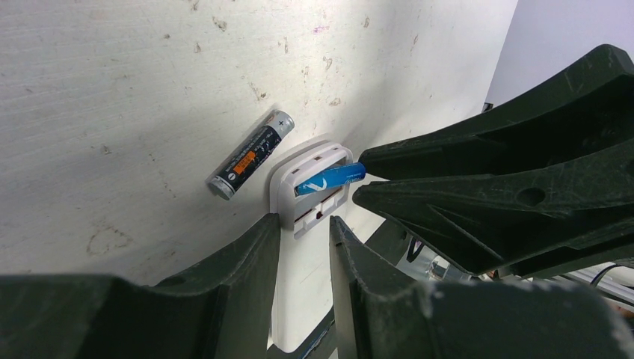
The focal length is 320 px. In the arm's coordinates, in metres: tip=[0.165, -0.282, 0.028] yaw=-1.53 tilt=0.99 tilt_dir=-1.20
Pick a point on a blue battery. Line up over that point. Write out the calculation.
Blue battery: pixel (333, 177)
Going straight down, the gripper lands at: (293, 215)
Gap right in the picture ≈ 0.026 m
Gap up in the picture ≈ 0.008 m
Picture right, in the arm's axes = (cos(yaw), sin(yaw)) = (cos(-1.53), sin(-1.53)) = (0.041, -0.999)
Picture up, in the arm's axes = (-sin(yaw), cos(yaw)) = (0.999, 0.041)
Move = gap right × picture right + gap up × picture up = 0.026 × (0.041, -0.999) + 0.008 × (0.999, 0.041) = (0.009, -0.026) m
Target = tip + move = (0.165, -0.282) + (0.009, -0.026) = (0.174, -0.308) m
Distance to move = √(0.009² + (-0.026)²) = 0.028 m
Lined up before the move (within 0.02 m)? 0.028 ≥ 0.02, so no
